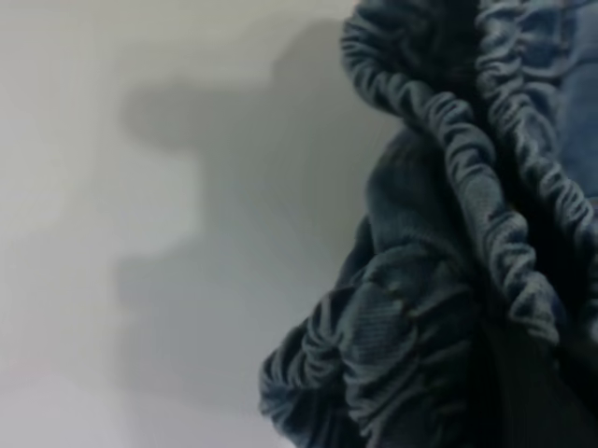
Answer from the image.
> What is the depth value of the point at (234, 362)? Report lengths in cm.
About 27.8 centimeters.
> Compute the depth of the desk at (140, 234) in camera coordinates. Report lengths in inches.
Close to 10.5 inches.
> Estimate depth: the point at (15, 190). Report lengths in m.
0.258 meters or so.
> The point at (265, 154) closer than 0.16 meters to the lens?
No.
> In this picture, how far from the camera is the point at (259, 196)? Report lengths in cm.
Approximately 27.4 centimeters.
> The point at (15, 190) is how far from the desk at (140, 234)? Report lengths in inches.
Estimated: 2.2 inches.
